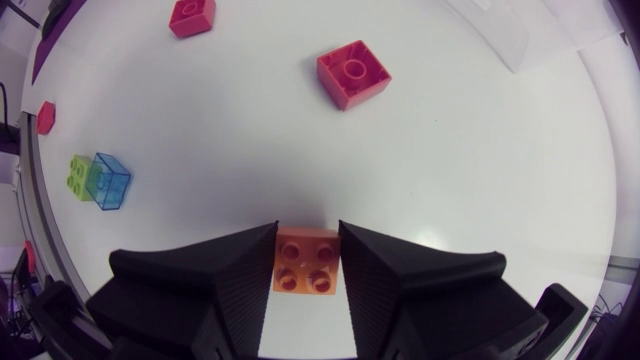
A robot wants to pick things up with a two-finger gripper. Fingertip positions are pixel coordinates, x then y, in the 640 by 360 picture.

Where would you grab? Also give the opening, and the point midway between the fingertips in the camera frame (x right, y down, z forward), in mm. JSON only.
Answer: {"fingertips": [[308, 105], [386, 61]], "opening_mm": 63, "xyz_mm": [25, -55, 134]}

